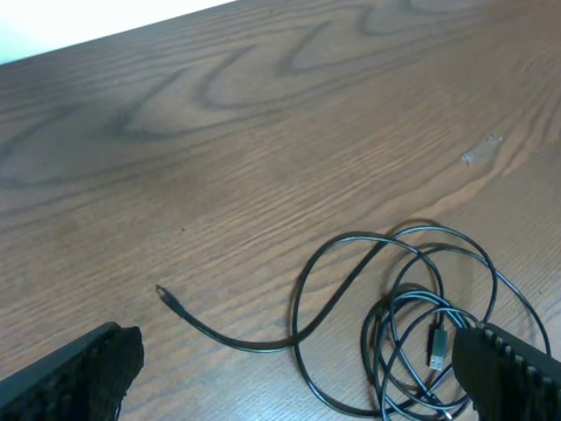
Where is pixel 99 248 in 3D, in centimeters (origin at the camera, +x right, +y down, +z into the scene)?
(-15.9, 3.3, 34.2)

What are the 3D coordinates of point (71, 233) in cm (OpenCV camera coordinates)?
(-18.2, 2.0, 34.0)

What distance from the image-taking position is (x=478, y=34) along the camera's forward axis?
1.793ft

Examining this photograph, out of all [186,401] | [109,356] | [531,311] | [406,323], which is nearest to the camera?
[109,356]

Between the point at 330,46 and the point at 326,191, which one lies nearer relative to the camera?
the point at 326,191

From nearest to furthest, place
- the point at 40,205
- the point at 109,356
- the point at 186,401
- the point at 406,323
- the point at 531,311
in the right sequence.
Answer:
1. the point at 109,356
2. the point at 186,401
3. the point at 40,205
4. the point at 406,323
5. the point at 531,311

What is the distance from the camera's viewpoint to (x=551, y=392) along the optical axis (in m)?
0.063

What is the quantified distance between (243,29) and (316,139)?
0.158 m

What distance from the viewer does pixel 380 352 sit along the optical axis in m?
0.362

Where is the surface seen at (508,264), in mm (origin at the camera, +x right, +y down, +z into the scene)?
(272, 65, 436)

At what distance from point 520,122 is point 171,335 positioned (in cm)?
52.1

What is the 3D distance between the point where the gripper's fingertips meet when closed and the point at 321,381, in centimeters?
28.6

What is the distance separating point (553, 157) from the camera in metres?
0.507

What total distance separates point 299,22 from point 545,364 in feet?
1.584

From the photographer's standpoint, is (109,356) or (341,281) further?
(341,281)

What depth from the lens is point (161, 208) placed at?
364 mm

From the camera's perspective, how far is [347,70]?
467 mm

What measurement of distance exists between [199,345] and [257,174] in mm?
174

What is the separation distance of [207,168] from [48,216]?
0.476 ft

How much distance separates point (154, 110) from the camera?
1.286ft

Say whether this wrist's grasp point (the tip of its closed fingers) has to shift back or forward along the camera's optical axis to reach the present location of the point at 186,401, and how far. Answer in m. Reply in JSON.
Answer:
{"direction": "forward", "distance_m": 0.226}

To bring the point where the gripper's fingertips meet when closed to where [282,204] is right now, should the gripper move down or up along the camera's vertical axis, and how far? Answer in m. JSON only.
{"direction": "up", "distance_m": 0.040}

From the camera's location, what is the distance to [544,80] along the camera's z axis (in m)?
0.552

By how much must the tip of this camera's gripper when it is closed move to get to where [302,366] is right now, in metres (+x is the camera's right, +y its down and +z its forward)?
(0.016, 0.108, 0.248)

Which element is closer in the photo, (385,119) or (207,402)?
(207,402)

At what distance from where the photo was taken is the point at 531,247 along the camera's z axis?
452mm

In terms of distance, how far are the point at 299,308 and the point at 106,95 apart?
0.929 feet
